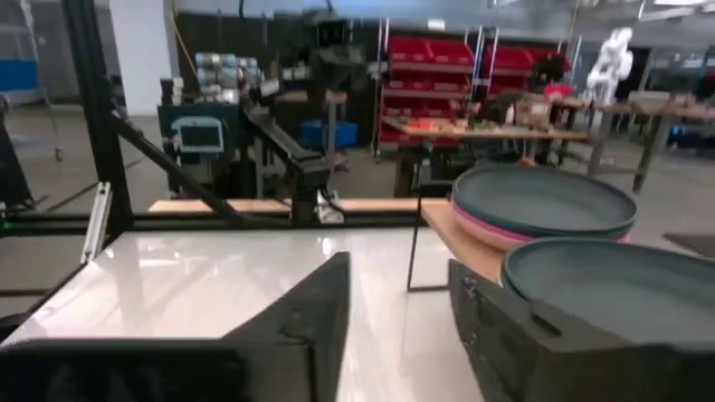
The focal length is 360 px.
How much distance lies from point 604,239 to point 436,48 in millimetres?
3785

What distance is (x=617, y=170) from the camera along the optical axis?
3.230 m

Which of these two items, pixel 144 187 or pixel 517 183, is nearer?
pixel 517 183

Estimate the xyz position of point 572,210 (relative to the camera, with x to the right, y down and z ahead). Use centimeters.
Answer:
(25.0, 1.0, 42.1)

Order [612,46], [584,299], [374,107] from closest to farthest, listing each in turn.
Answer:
[584,299]
[612,46]
[374,107]

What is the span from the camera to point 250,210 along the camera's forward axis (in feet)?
2.568

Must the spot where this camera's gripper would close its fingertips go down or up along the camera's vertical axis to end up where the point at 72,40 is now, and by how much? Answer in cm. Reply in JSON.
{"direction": "up", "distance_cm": 27.0}

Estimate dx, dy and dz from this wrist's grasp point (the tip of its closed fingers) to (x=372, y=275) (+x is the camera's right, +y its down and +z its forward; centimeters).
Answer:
(1.2, 10.2, 48.5)

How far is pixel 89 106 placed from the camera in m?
0.593

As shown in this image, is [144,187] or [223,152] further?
[144,187]

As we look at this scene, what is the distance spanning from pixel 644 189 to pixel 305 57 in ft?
13.554

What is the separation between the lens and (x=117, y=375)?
37 mm

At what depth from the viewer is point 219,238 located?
67.8 centimetres

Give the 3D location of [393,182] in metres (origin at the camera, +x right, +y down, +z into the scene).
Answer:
(0.334, -0.186, 3.473)

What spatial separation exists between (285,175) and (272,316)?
70.8cm

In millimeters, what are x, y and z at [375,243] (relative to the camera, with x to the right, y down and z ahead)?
(32, 80, 691)

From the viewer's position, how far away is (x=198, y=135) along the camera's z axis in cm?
235.2

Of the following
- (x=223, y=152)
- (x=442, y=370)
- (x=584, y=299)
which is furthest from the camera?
(x=223, y=152)

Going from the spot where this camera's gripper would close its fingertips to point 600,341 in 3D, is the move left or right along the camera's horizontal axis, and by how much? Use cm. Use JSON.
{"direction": "right", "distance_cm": 2.8}

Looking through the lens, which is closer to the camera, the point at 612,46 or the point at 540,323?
the point at 540,323

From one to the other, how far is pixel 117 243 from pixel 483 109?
126.97 inches

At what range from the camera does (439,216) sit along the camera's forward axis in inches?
18.56

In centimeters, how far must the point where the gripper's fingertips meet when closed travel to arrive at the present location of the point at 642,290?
26.1

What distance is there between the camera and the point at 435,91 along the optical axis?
12.254ft

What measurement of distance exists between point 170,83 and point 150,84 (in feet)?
7.056

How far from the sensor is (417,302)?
532 mm

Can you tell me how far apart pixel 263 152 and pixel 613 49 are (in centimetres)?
286.9
